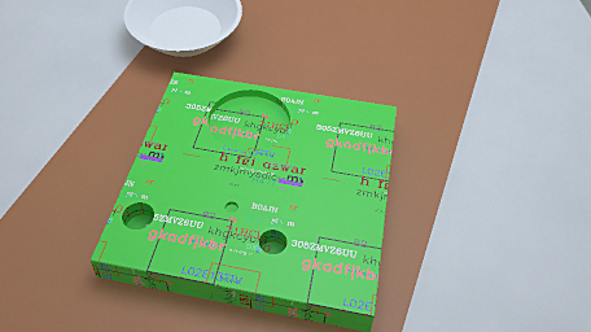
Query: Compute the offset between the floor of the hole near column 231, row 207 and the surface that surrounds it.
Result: Approximately 0.3 cm
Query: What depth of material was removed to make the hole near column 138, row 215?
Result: Approximately 1.3 cm
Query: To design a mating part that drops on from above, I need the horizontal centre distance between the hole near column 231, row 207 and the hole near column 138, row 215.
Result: Approximately 5.4 cm
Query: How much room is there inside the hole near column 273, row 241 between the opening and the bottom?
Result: Approximately 1.3 cm
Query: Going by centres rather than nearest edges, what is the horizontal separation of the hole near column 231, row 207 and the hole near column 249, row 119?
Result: Approximately 7.0 cm
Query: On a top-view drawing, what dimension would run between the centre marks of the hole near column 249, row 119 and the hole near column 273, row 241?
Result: Approximately 9.4 cm
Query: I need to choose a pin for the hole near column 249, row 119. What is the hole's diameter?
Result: Approximately 5.4 cm
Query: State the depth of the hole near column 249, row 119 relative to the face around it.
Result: Approximately 0.7 cm
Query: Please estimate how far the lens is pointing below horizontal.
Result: Approximately 52°
